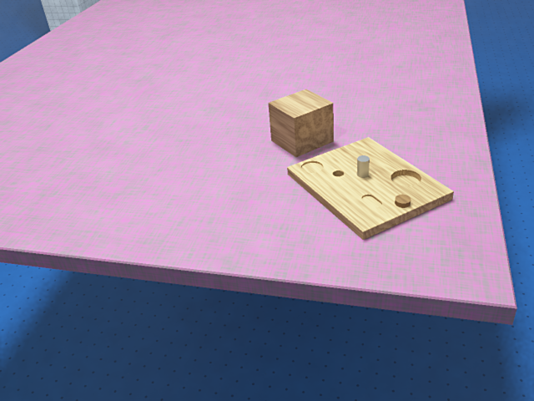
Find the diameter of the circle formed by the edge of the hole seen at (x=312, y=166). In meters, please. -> about 0.034 metres
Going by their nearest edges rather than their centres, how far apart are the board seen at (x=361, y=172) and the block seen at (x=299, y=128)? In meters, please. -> about 0.035 metres
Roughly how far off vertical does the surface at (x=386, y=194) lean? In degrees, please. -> about 90 deg
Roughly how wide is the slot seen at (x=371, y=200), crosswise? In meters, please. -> about 0.018 metres
